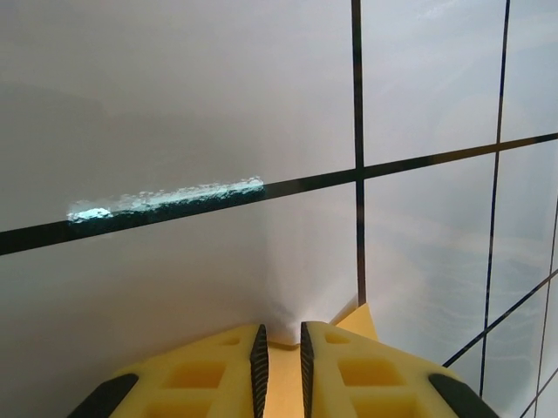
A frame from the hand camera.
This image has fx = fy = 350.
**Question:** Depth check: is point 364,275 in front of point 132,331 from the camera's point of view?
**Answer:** No

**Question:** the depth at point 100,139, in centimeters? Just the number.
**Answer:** 6.5

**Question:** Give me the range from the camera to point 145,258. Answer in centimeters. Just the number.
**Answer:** 7.3

